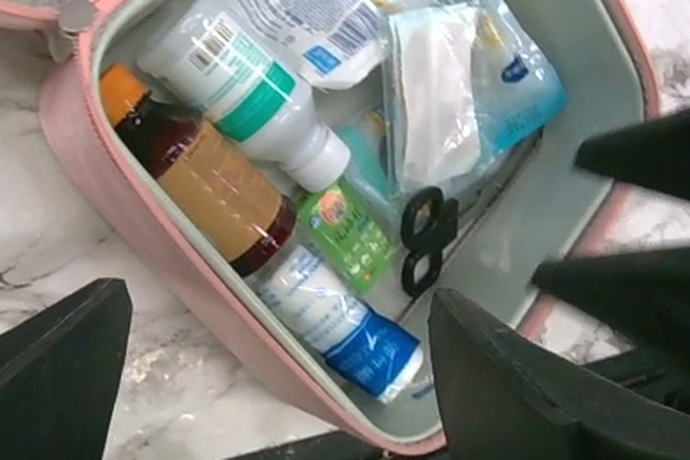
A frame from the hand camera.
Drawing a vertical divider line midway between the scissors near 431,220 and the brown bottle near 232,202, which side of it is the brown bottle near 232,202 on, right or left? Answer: left
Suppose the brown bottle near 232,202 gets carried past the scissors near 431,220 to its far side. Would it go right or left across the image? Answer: right
